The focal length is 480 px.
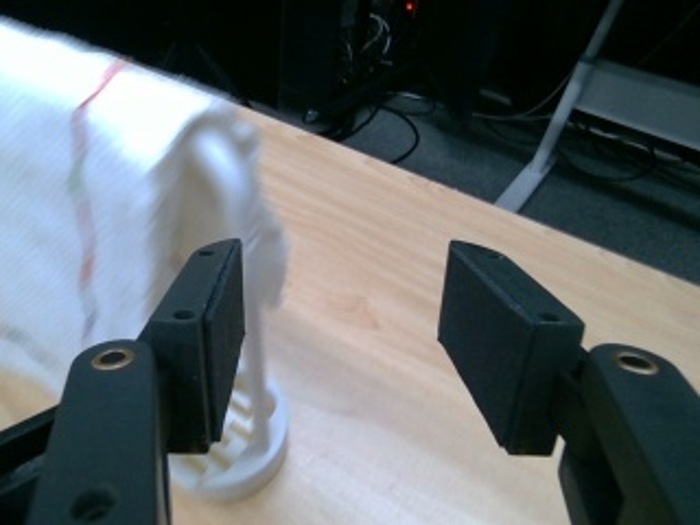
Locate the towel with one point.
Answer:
(49,197)

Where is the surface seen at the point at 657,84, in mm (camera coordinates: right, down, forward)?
(806, -471, 1327)

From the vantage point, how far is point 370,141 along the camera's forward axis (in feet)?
5.535

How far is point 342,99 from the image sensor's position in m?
1.657

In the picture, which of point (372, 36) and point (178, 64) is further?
point (372, 36)

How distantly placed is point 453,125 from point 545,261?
5.137ft

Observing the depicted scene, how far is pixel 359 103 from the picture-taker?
1.730 metres

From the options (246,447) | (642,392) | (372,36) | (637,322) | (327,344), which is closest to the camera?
(642,392)

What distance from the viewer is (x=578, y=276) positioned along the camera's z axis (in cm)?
37.0

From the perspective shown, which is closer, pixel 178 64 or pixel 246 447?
pixel 246 447

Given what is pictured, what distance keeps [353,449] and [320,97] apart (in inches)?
58.51

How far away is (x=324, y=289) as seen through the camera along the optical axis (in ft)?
1.093

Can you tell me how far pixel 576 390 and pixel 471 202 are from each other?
362mm

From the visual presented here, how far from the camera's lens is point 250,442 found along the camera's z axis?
0.735 ft

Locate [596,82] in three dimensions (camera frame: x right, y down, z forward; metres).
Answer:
(0.686, -0.507, 1.396)

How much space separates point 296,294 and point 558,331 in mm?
263

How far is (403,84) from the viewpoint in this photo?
192.0cm

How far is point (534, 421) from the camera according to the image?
79 mm
